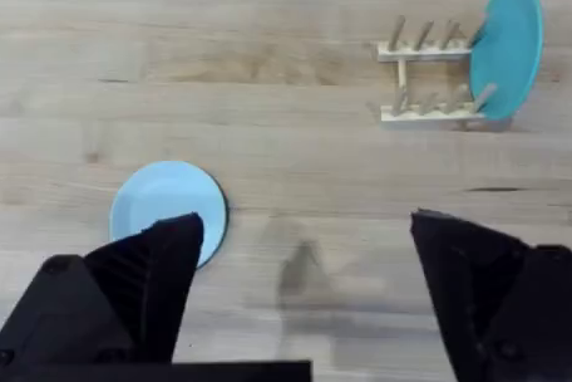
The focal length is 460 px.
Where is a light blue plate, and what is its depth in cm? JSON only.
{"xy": [171, 190], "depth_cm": 45.4}
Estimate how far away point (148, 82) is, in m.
0.481
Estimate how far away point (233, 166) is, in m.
0.460
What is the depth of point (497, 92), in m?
0.408
